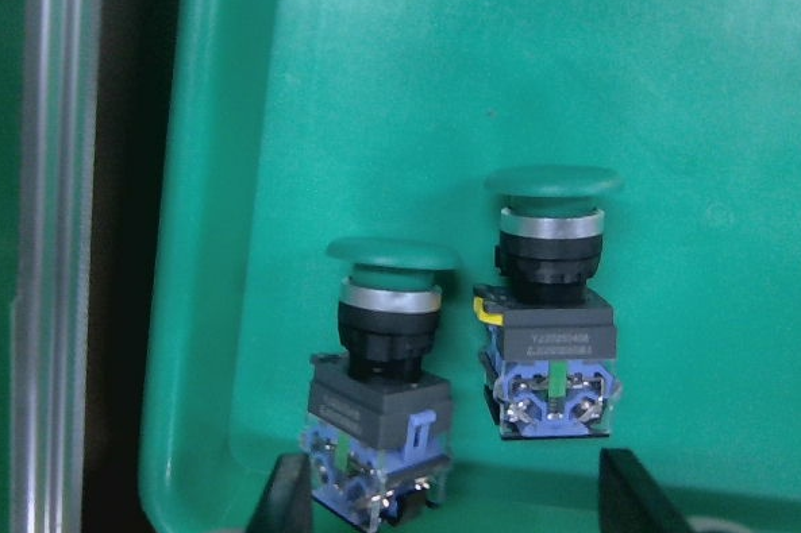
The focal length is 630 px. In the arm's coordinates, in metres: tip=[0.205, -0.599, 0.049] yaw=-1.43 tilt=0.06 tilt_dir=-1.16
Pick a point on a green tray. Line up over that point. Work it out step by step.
Green tray: at (364, 70)
Spot straight below the gripper: (441, 435)
Gap right in the picture: about -0.020 m
Gap up in the picture: about 0.110 m
Picture right, in the arm's axes = (cos(yaw), sin(yaw)) = (cos(-1.43), sin(-1.43)) = (0.140, -0.990)
Picture up, in the arm's axes = (-sin(yaw), cos(yaw)) = (0.990, 0.140)
Move = gap right * picture right + gap up * picture up = -0.020 * (0.140, -0.990) + 0.110 * (0.990, 0.140) = (0.106, 0.035) m
New position = tip + move = (0.205, -0.599) + (0.106, 0.035) = (0.311, -0.564) m
Length of the move = sqrt(0.106^2 + 0.035^2) = 0.112 m
Already lined up (within 0.02 m)? 0.112 >= 0.02, so no
